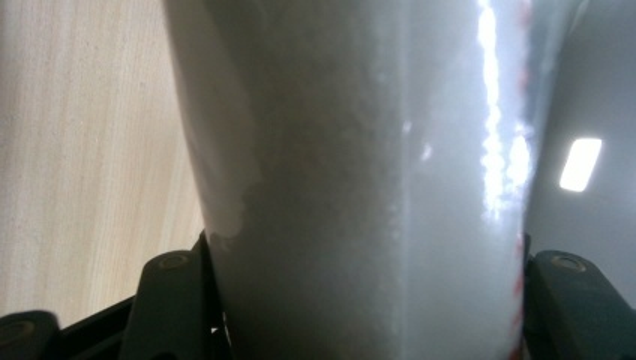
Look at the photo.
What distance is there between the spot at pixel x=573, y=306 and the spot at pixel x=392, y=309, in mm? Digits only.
34

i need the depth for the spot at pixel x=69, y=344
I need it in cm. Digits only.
6.5

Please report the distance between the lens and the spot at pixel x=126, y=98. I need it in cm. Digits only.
17.8

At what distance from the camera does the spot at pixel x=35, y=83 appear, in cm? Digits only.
13.6

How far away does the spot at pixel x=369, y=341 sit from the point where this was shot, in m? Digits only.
0.061

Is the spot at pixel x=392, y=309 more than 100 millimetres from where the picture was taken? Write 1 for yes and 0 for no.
0

